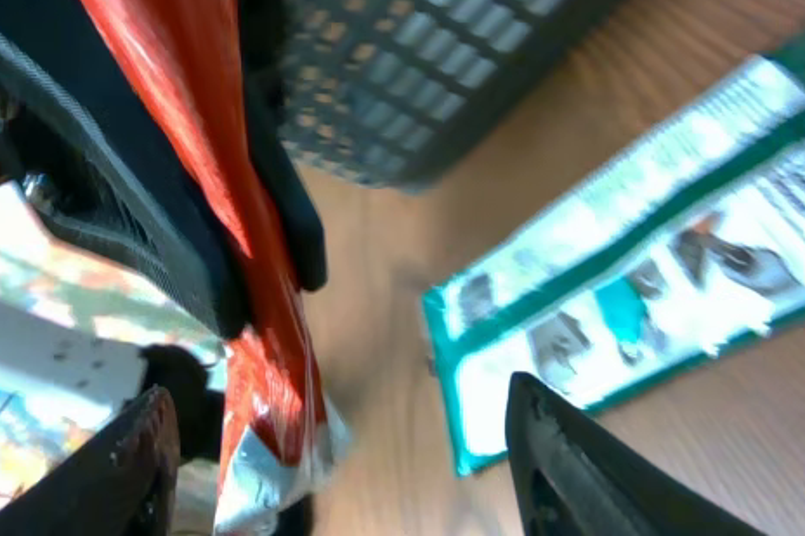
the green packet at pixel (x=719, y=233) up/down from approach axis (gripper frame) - 0.05 m down
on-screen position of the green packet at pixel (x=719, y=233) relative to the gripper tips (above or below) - above
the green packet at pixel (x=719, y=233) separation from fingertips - 0.26 m
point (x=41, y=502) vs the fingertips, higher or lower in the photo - lower
